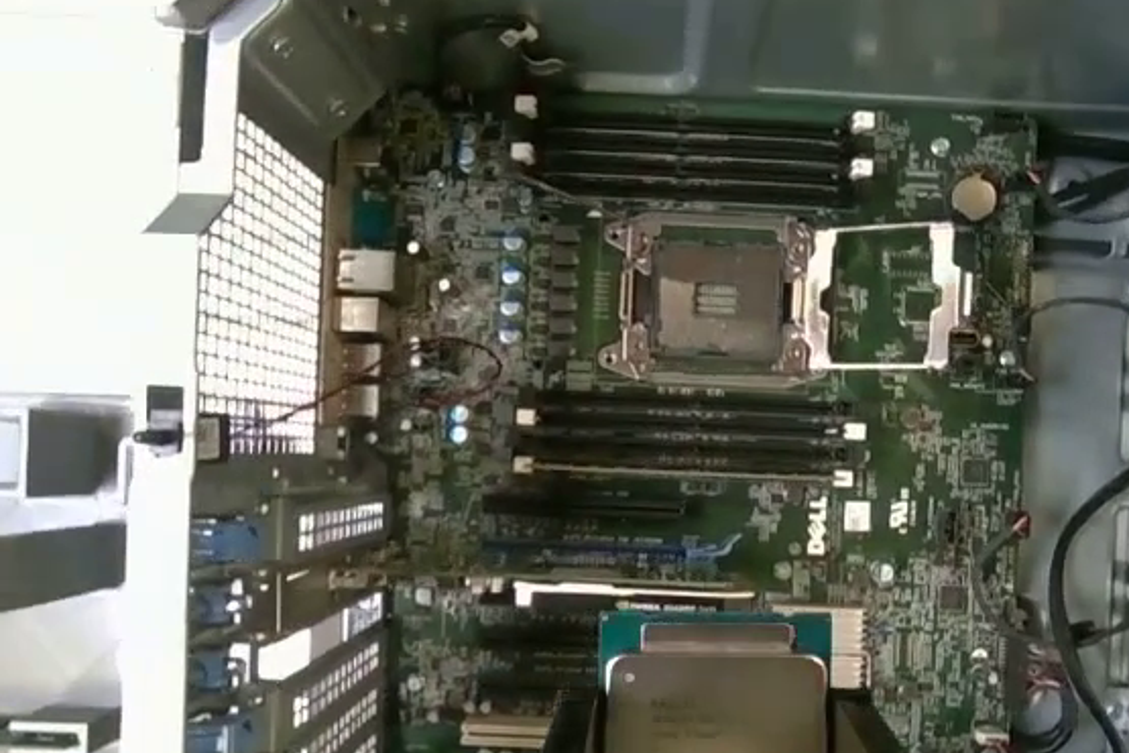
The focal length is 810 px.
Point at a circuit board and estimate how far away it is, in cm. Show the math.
Location: (712, 379)
Endpoints: (382, 440), (1019, 447)
Size in the image = √((1019 − 382)² + (447 − 440)²) = 637 px
Physical size ≈ 29.1 cm
Depth = focal length × physical size / size in the image = 810 × 29.1 / 637 = 37.0 cm
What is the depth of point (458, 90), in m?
0.35
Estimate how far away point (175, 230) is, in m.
0.21
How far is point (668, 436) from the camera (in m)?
0.36
